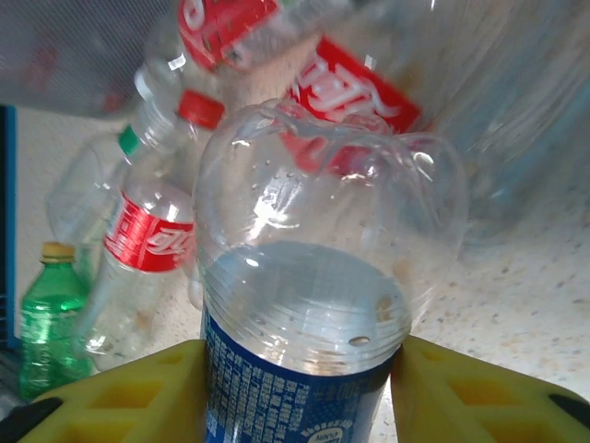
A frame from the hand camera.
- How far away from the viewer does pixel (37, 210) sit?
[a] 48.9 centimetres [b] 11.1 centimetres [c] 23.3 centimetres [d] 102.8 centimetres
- [a] 48.9 centimetres
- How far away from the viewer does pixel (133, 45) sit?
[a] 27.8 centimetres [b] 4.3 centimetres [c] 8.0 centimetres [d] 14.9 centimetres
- [a] 27.8 centimetres
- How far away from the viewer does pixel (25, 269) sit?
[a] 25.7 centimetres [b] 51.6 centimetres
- [b] 51.6 centimetres
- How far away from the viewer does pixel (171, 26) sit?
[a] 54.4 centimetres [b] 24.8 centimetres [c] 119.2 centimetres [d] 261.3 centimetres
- [b] 24.8 centimetres
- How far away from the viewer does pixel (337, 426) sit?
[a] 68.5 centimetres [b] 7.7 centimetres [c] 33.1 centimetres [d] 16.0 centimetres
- [b] 7.7 centimetres
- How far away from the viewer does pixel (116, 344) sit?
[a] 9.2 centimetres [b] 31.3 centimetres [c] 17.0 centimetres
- [b] 31.3 centimetres
